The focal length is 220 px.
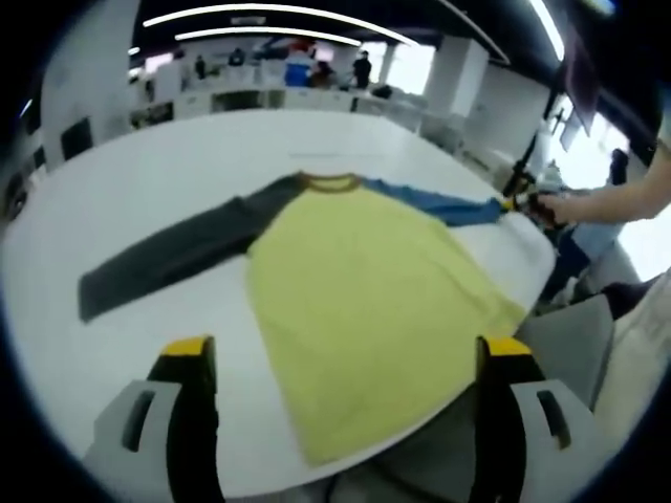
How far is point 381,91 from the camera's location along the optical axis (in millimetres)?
2566

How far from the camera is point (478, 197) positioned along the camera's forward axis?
598mm

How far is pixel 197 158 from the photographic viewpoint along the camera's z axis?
44.0 cm

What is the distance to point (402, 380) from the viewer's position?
0.193 meters

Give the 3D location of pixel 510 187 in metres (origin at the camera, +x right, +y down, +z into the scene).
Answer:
(0.792, -0.274, 0.822)

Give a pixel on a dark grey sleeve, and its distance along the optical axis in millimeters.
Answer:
(173, 257), 231 millimeters

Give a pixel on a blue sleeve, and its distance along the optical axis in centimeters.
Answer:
(440, 206), 46.4 centimeters

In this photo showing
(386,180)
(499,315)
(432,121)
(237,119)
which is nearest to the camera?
(499,315)

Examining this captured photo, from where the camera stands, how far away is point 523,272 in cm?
37.1

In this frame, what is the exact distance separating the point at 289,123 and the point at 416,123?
2.080m

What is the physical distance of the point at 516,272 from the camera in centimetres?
36.5

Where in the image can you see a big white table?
[157, 168]

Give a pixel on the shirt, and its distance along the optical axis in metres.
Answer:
[367,283], 0.278 metres

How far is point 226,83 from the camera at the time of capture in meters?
1.595

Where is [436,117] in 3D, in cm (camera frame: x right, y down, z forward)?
(142.5, -194.8, 282.1)

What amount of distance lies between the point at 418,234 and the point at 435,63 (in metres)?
4.878

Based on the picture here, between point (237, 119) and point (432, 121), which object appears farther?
point (432, 121)

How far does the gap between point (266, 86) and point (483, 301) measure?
2.496 meters

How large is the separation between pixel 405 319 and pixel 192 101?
95.41 inches

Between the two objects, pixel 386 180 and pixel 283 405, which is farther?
pixel 386 180

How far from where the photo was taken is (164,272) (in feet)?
0.693
